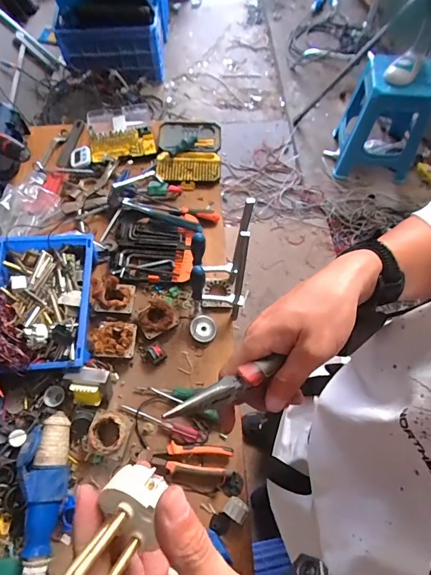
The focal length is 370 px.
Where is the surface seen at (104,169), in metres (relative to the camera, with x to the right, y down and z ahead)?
(-0.320, -0.340, 1.057)

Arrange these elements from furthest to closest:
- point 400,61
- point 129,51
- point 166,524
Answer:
point 129,51, point 400,61, point 166,524

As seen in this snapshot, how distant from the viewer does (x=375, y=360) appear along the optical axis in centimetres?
39.5

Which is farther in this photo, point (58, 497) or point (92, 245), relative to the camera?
point (92, 245)

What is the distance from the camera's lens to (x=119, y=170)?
3.503 ft

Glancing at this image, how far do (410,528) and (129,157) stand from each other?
107.2 centimetres

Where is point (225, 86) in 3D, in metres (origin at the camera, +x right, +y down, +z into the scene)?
(0.069, -1.437, 2.618)

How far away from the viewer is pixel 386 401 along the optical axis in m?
0.370

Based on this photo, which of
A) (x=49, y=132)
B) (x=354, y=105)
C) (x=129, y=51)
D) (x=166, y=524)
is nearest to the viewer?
(x=166, y=524)

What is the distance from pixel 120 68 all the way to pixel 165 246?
2.147 metres

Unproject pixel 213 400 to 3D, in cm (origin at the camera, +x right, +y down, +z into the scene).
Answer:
(-0.1, 7.5, 24.4)

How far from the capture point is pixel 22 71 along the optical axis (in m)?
2.205

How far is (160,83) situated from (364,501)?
2.829m

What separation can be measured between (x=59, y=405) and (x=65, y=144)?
77.9 centimetres

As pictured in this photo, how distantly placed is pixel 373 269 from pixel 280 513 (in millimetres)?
413

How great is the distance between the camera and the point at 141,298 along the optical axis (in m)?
0.906

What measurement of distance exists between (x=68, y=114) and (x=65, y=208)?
5.583ft

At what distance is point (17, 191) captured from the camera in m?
0.962

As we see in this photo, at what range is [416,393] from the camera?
0.980 ft

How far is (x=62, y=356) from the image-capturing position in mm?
761

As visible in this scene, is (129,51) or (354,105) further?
(129,51)

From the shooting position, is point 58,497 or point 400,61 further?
point 400,61

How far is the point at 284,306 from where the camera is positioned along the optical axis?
0.278 m
